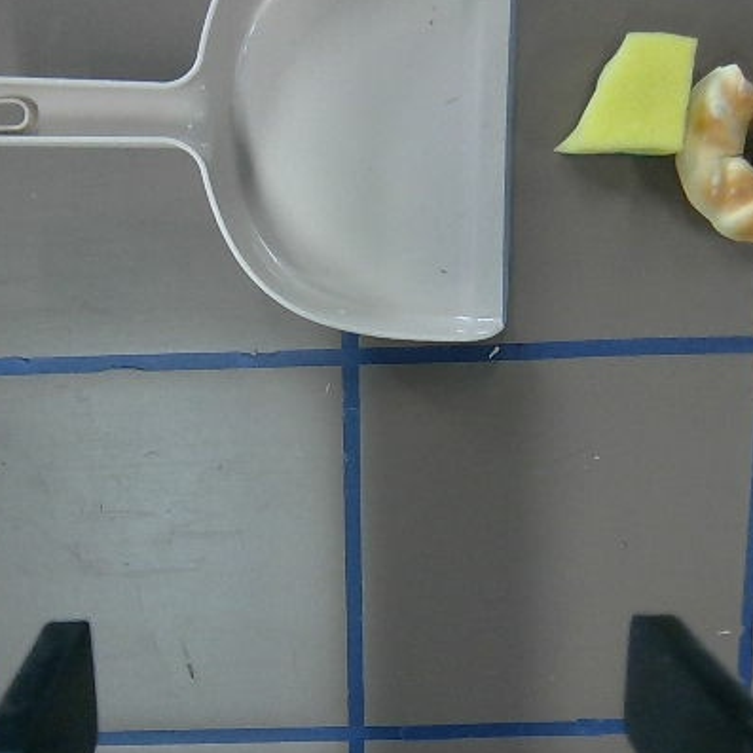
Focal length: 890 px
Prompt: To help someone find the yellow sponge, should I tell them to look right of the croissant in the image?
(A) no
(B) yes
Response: A

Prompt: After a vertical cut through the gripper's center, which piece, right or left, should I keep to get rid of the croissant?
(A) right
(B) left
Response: B

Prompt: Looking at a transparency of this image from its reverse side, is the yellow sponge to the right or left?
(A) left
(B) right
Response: A

